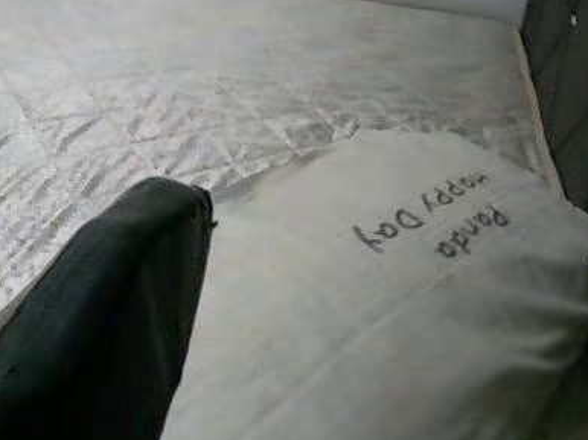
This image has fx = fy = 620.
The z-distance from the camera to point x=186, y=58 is 102 centimeters.
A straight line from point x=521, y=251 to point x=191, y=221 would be 41 centimeters long.
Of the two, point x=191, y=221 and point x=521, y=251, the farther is point x=521, y=251.
